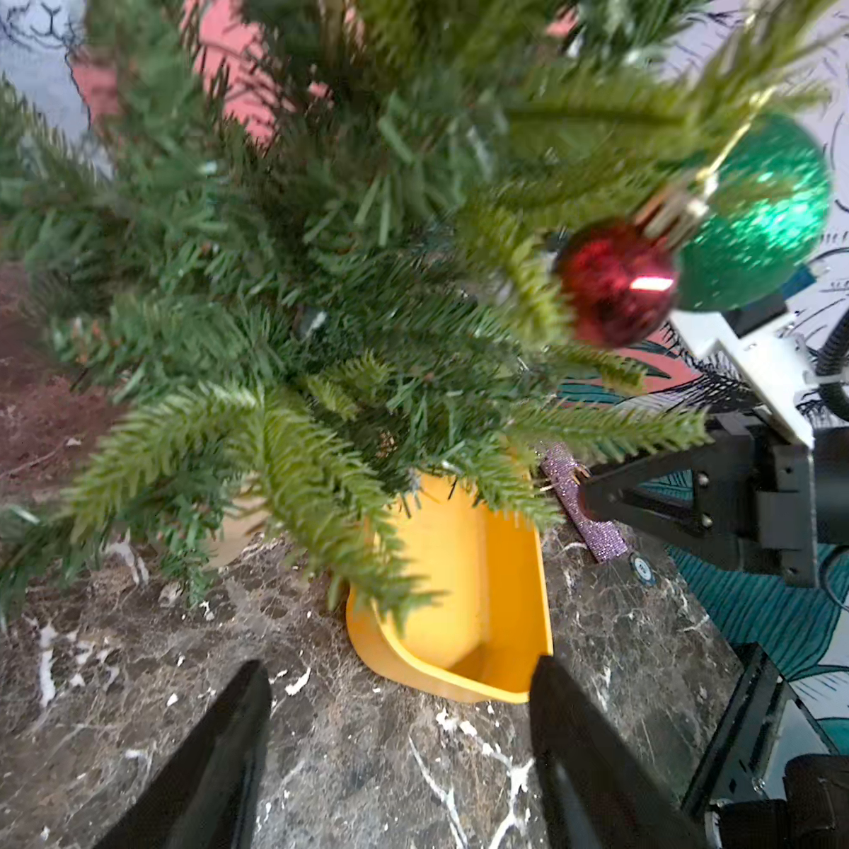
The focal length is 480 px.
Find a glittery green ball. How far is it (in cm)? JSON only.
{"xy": [746, 252], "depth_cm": 13.6}
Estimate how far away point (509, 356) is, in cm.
19.6
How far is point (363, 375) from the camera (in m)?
0.19
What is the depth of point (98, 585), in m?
0.29
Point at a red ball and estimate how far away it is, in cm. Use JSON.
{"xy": [619, 275], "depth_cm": 10.2}
